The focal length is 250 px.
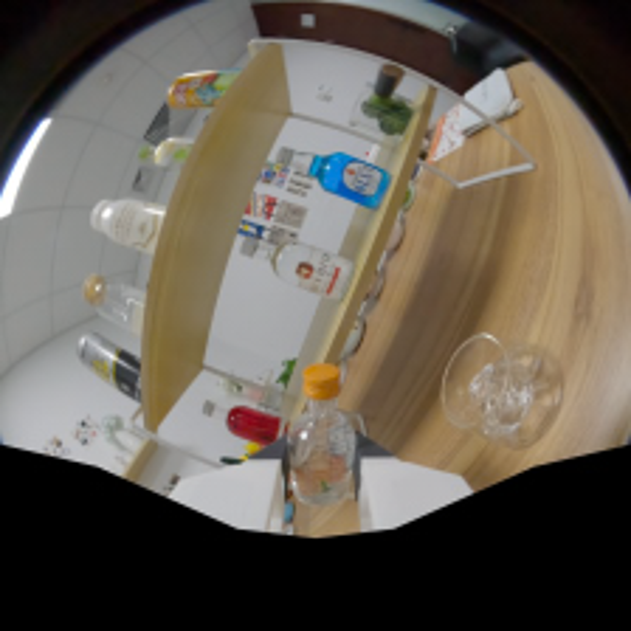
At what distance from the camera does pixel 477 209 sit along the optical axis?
0.277 meters

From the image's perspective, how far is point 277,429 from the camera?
9.83 inches

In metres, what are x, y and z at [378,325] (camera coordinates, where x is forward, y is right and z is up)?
(0.550, 0.144, -0.019)

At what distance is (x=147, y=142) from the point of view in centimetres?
118.4

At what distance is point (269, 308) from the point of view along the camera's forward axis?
208.7 cm

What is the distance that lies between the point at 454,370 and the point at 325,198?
6.432 feet

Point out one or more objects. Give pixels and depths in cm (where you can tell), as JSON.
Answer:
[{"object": "wooden counter", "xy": [480, 269], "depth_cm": 25.3}, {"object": "stemmed glass", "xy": [502, 390]}, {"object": "white-labelled bottle", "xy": [311, 269], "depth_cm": 19.6}, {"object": "blue-labelled bottle", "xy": [350, 176], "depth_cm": 17.4}, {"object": "wooden shelf", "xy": [212, 212], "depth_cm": 23.9}]

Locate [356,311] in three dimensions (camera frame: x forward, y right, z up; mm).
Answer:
(191, 32, 5)

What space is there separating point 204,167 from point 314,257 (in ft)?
0.437

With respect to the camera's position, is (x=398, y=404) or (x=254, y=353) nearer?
(x=398, y=404)

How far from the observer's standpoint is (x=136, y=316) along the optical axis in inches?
8.24

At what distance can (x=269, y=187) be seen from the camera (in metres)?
1.810

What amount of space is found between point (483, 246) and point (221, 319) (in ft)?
7.026

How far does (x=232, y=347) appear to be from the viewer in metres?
2.102

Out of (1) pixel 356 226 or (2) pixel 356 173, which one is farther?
(1) pixel 356 226

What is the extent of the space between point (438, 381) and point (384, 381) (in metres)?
0.153

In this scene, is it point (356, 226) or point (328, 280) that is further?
point (356, 226)

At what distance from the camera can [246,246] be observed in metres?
0.205
